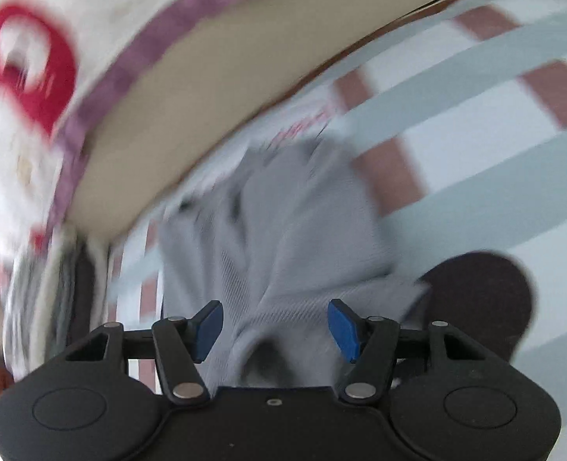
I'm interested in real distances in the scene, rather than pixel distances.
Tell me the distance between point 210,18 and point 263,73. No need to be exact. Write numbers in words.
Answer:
Eleven centimetres.
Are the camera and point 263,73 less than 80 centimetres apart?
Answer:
Yes.
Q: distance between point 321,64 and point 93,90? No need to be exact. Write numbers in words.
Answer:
Thirty-two centimetres.
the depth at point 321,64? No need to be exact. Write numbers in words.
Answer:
Thirty-six centimetres.
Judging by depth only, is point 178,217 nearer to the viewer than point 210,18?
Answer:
No.
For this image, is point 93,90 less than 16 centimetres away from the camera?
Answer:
No.
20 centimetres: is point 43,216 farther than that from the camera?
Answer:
Yes.
